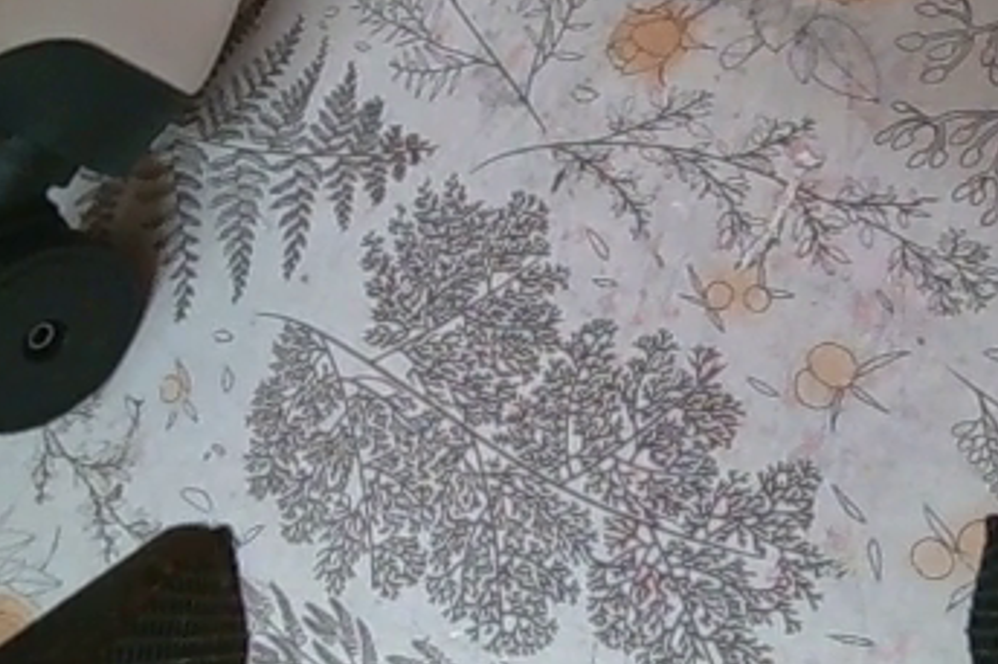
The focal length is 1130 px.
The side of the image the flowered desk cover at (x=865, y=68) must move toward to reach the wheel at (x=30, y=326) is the left.
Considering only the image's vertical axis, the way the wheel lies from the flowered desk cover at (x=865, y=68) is down.
